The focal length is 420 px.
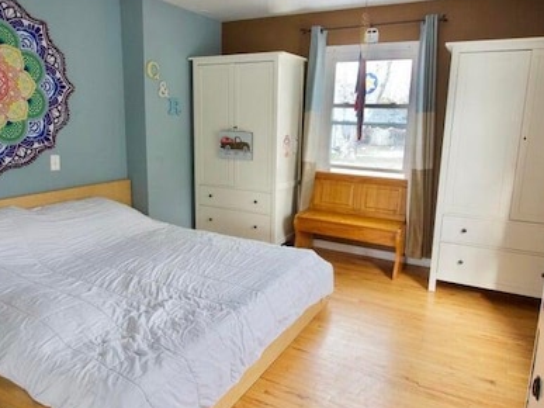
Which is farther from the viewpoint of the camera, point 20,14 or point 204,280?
point 20,14

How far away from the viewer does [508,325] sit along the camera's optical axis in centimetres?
300

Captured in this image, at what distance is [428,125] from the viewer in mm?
3792

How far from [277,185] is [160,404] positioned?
9.20 feet

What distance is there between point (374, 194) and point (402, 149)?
0.52 metres

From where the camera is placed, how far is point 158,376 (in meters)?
1.53

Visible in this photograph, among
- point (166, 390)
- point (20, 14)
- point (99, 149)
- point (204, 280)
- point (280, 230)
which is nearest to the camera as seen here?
point (166, 390)

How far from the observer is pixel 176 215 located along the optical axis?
429 centimetres

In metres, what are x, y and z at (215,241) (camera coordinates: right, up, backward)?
(-0.41, -0.27, -3.01)

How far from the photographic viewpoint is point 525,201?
3.17 meters

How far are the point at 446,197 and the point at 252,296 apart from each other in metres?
2.03

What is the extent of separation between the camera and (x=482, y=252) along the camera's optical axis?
132 inches

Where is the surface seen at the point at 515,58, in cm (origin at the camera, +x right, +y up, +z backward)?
(175, 105, -307)

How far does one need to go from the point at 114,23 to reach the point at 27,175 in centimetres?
154

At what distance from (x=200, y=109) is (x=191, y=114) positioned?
14 cm

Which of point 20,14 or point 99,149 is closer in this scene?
point 20,14

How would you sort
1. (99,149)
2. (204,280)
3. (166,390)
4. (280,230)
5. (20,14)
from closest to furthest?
(166,390) → (204,280) → (20,14) → (99,149) → (280,230)

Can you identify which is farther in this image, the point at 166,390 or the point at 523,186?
the point at 523,186

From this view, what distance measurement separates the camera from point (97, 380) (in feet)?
4.80

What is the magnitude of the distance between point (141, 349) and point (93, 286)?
2.32ft

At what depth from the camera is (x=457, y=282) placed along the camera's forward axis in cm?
349

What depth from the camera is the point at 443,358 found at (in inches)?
102

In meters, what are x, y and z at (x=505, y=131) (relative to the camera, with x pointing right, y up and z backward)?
(1.74, 0.54, -3.16)
